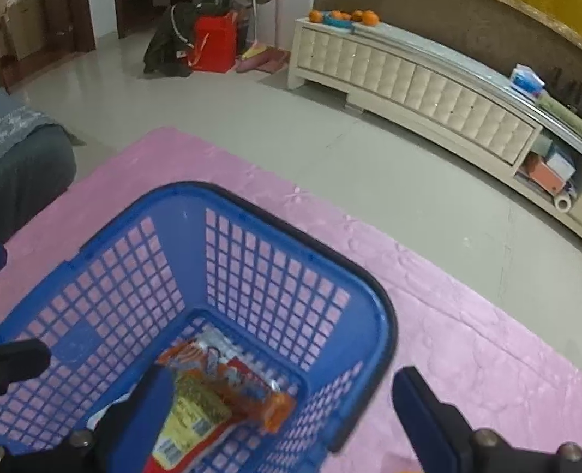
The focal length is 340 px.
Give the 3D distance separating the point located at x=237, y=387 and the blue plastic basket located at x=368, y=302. 4.7 in.
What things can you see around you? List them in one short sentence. I can see a blue basket holding snack packets, a pink surface, a long cream cabinet with orange round things on top, and some bags on the floor.
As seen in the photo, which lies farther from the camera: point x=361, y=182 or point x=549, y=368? Point x=361, y=182.
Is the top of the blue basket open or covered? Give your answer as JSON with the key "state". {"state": "open"}
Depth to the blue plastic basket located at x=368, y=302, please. 7.0 in.
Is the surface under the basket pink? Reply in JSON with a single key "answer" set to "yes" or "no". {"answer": "yes"}
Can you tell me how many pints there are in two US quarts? Four pints
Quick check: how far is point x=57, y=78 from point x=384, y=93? 84.2 in.
